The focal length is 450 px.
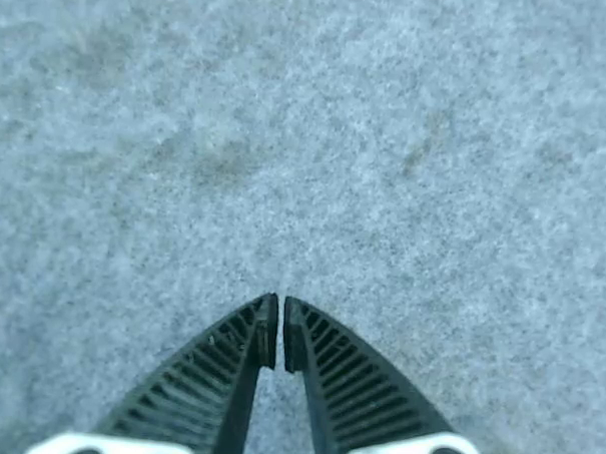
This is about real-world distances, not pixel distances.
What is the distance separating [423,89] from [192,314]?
0.101m

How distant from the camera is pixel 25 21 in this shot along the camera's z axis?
15.5 cm

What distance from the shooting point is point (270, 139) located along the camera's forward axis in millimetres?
145

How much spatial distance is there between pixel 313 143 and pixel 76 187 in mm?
77

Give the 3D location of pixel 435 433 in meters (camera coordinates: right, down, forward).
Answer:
(0.023, 0.036, 0.079)

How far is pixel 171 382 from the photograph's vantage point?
0.092 metres

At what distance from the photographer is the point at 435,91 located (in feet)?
0.470

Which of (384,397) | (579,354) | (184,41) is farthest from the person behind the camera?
(184,41)

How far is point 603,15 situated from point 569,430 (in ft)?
0.423

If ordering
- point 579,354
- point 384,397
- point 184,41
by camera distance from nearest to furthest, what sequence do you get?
point 384,397 → point 579,354 → point 184,41

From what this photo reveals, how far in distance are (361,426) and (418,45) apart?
0.117 metres

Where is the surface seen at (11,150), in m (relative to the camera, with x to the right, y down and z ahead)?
(-0.095, -0.025, 0.150)

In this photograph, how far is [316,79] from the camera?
14.6cm

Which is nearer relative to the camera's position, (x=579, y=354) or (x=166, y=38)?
(x=579, y=354)

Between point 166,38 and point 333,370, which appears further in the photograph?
point 166,38

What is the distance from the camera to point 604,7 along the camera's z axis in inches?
5.64

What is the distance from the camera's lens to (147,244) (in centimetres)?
14.3

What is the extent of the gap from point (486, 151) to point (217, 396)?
106 mm

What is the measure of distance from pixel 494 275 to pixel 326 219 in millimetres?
53

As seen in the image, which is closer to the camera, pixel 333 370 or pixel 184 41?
pixel 333 370

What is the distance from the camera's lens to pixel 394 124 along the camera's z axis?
0.143 metres

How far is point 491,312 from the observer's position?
0.437ft

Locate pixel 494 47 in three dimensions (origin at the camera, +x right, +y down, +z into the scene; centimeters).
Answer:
(6.1, -5.8, 14.4)
